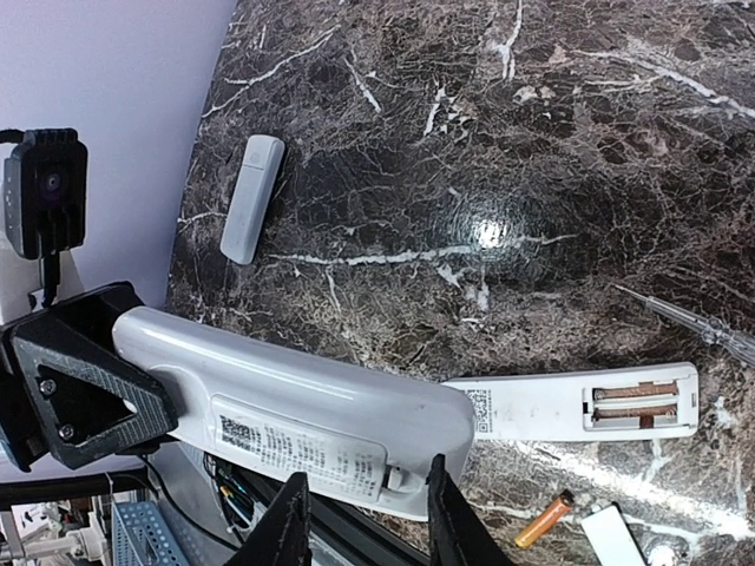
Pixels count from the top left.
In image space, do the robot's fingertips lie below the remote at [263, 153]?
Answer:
yes
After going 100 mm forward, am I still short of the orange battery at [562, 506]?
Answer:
no
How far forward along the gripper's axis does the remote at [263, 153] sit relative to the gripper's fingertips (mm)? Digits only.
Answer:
340
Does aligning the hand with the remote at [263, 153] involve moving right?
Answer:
no
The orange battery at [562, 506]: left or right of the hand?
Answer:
right
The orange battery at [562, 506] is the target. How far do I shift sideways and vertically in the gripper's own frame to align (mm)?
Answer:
right 111, then down 109
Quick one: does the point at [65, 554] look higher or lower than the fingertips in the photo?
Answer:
lower
